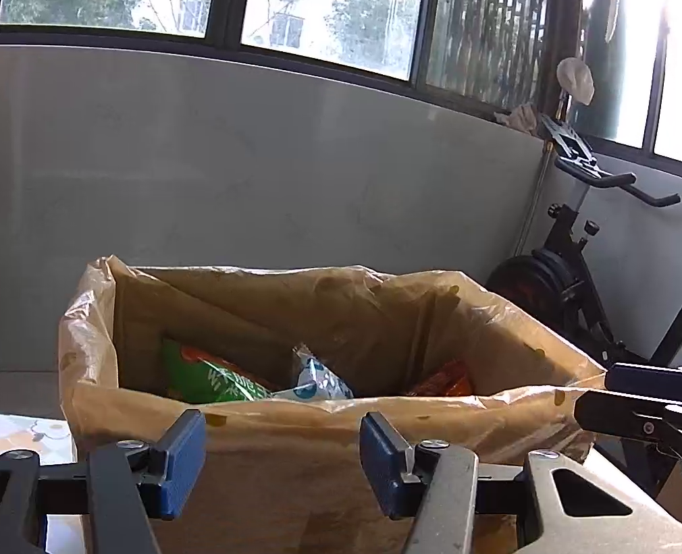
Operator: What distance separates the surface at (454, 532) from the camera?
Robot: 70mm
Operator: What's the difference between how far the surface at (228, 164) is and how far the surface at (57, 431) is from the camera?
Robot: 991mm
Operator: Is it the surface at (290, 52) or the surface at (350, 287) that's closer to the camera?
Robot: The surface at (350, 287)
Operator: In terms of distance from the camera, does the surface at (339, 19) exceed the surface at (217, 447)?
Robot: Yes
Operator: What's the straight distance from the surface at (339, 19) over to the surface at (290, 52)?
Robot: 225mm
